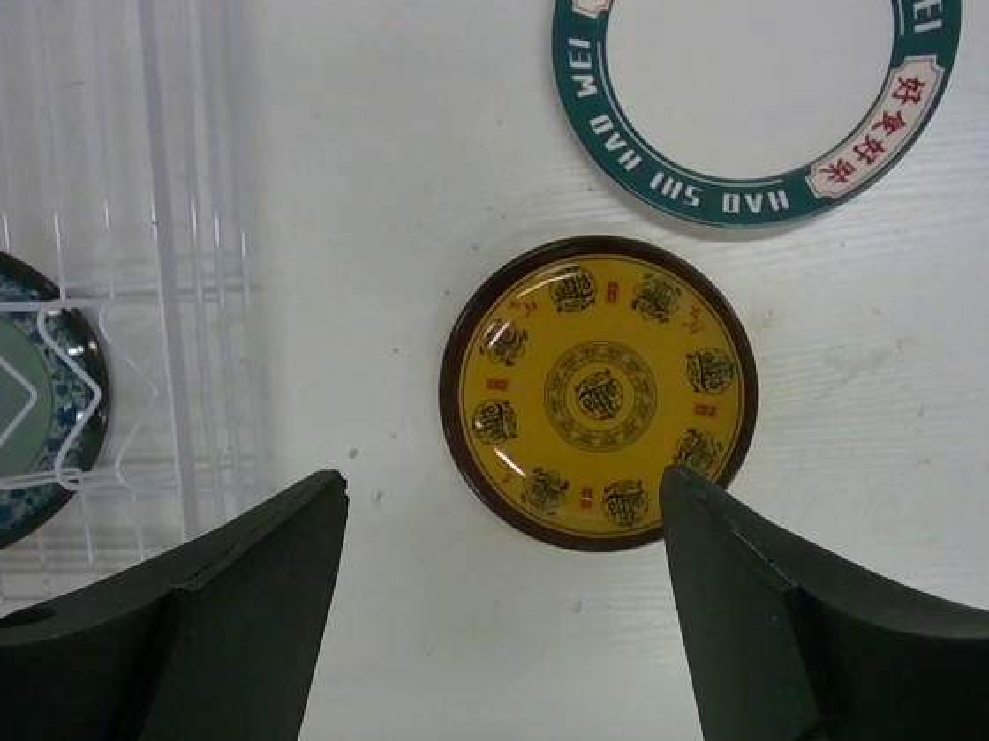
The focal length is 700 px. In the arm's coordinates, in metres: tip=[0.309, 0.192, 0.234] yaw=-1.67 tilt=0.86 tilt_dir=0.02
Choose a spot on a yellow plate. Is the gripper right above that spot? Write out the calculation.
Yellow plate: pixel (599, 369)
Spot straight below the gripper: (573, 421)
Gap right in the image ≈ 0.013 m
Gap up in the image ≈ 0.025 m
Image right, in the arm's axes = (cos(yaw), sin(yaw)) = (cos(-1.67), sin(-1.67)) = (-0.099, -0.995)
Image up, in the arm's axes = (-sin(yaw), cos(yaw)) = (0.995, -0.099)
Move = gap right · image right + gap up · image up = 0.013 · (-0.099, -0.995) + 0.025 · (0.995, -0.099) = (0.024, -0.015) m
New position = tip + move = (0.309, 0.192) + (0.024, -0.015) = (0.333, 0.177) m
Length of the move = √(0.024² + (-0.015)²) = 0.028 m
Lined up (within 0.02 m)? 0.028 ≥ 0.02, so no
